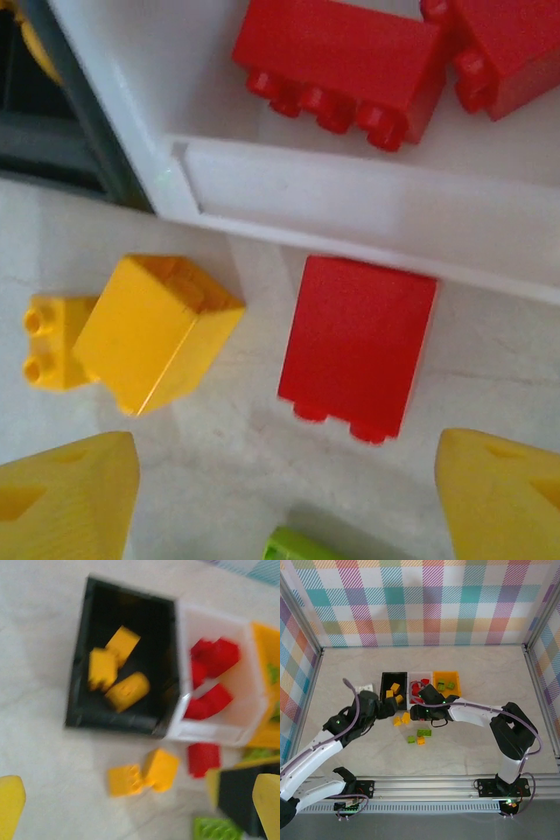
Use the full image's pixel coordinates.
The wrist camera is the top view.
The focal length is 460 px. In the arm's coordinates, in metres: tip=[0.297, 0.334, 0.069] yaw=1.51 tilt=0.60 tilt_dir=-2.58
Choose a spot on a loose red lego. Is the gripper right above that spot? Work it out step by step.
Loose red lego: at (359, 344)
Going straight down, the gripper lands at: (319, 422)
Offset right in the picture ≈ 0.011 m
Offset up in the picture ≈ 0.021 m
Picture right, in the arm's axes = (cos(yaw), sin(yaw)) = (cos(1.51), sin(1.51)) = (0.061, 0.998)
Picture up, in the arm's axes = (-sin(yaw), cos(yaw)) = (-0.998, 0.061)
Move = offset right * picture right + offset up * picture up = 0.011 * (0.061, 0.998) + 0.021 * (-0.998, 0.061) = (-0.020, 0.012) m
New position = tip + move = (0.297, 0.334) + (-0.020, 0.012) = (0.277, 0.346) m
Distance to move = sqrt((-0.020)^2 + 0.012^2) = 0.023 m
Lined up (within 0.02 m)? 0.023 >= 0.02, so no
